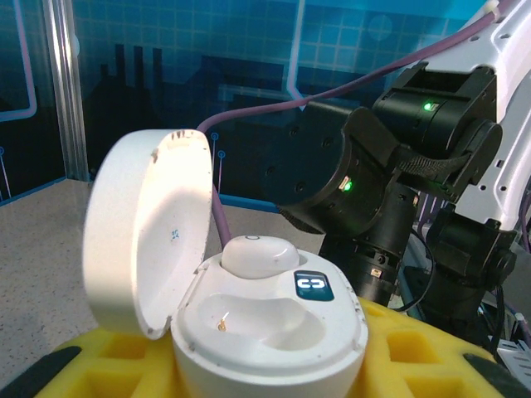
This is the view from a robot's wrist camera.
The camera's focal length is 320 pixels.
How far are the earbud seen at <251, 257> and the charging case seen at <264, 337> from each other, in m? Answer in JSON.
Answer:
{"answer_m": 0.023}
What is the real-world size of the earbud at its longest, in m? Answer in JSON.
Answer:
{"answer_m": 0.020}
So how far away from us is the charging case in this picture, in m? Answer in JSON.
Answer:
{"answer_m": 0.060}
